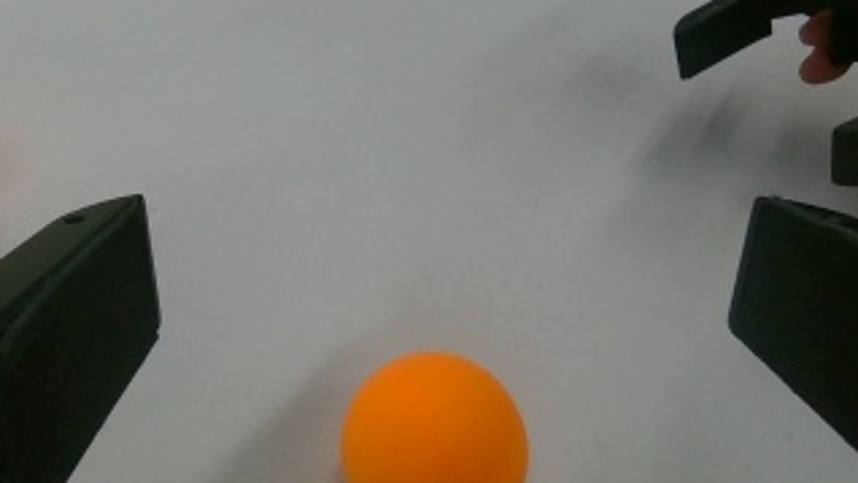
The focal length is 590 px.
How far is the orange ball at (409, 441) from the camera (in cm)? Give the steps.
Physical span ≈ 3.8 cm
Edge pixels: (341, 441), (527, 441)
Span in pixels = 527 - 341 = 186 px
Distance = focal length × physical span / span in pixels = 590 × 3.8 / 186 = 12.1 cm
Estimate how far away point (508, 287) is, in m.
0.19
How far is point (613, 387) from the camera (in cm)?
16.9
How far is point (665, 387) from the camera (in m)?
0.17
